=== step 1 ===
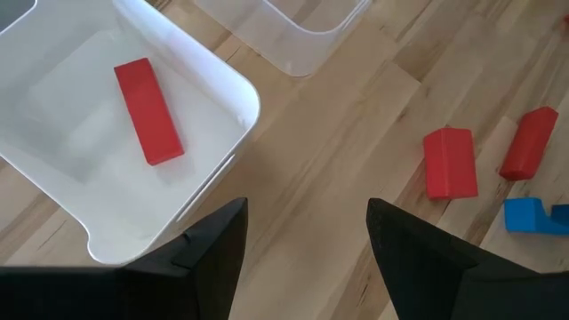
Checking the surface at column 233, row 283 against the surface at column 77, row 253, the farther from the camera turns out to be the surface at column 77, row 253.
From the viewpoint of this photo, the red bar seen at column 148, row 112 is 24.2 centimetres away.
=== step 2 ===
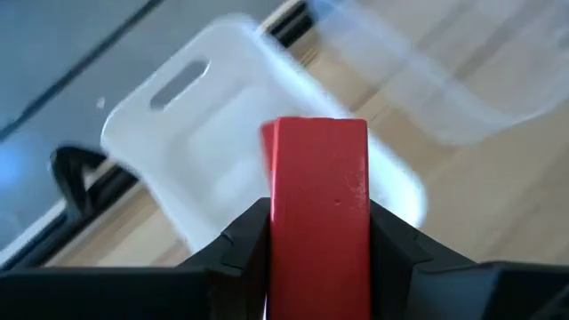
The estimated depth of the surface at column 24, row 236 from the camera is 28.1 centimetres.
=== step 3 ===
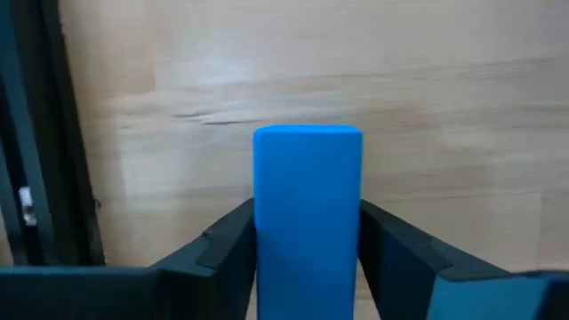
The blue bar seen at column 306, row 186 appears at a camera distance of 8.0 centimetres.
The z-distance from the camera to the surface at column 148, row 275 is 3.5 centimetres.
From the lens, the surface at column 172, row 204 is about 11.9 centimetres away.
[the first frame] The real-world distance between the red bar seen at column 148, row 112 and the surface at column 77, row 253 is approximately 12.8 centimetres.
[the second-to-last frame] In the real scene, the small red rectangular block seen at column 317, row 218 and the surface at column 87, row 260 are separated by 29.5 centimetres, point to point.
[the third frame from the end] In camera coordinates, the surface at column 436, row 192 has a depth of 25.6 centimetres.
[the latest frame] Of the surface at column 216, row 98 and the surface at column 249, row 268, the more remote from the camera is the surface at column 216, row 98.
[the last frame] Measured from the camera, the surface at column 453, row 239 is 11.0 centimetres away.
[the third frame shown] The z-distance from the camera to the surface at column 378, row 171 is 10.8 centimetres.
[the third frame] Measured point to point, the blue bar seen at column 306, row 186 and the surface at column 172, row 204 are 6.6 centimetres apart.
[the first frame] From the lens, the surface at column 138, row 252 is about 17.5 centimetres away.
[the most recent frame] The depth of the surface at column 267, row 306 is 8.4 centimetres.
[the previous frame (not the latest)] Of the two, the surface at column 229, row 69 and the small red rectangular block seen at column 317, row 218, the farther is the surface at column 229, row 69.
